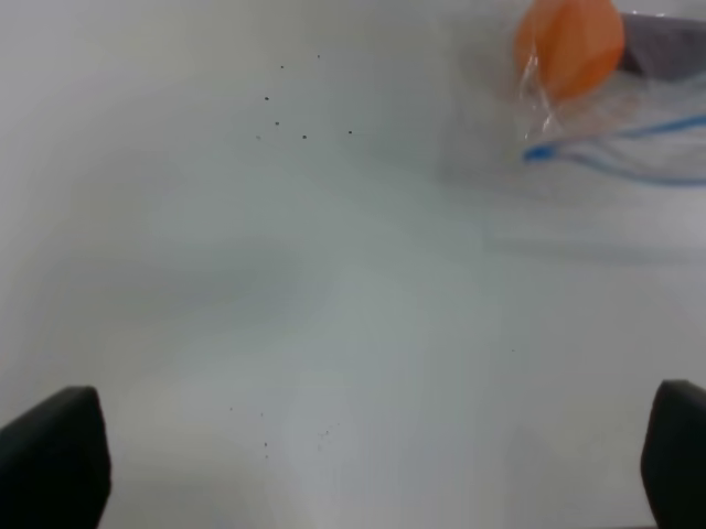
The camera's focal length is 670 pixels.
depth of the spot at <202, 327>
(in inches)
About 14.7 inches.
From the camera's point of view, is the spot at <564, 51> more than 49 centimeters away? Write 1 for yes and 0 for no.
0
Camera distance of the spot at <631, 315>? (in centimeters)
About 38.5 centimeters.
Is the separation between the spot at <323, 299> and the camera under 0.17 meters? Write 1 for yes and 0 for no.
0
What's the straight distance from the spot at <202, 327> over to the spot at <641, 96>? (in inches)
About 11.7 inches.
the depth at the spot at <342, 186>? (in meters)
About 0.394 meters.
